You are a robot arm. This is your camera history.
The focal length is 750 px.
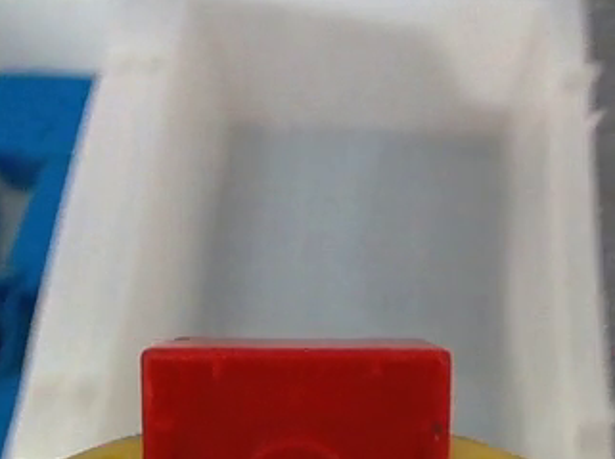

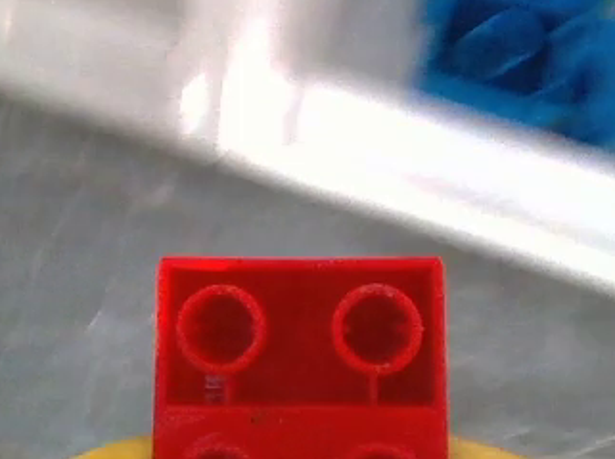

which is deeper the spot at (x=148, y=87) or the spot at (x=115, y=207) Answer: spot at (x=115, y=207)
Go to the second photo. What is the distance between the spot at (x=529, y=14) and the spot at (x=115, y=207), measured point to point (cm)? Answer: 12.3
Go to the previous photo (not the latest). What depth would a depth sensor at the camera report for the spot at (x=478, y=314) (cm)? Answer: 24.7
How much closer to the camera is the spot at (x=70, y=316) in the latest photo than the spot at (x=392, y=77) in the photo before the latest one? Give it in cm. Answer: 3.2
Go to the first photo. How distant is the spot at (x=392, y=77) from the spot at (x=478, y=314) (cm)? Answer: 8.3
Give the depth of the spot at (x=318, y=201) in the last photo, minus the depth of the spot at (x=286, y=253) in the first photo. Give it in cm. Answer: -5.0
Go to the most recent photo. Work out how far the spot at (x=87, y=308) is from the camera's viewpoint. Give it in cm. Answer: 20.9
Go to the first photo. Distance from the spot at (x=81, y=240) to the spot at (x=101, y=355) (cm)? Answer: 3.0
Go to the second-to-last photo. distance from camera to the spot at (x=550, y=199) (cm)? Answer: 18.2
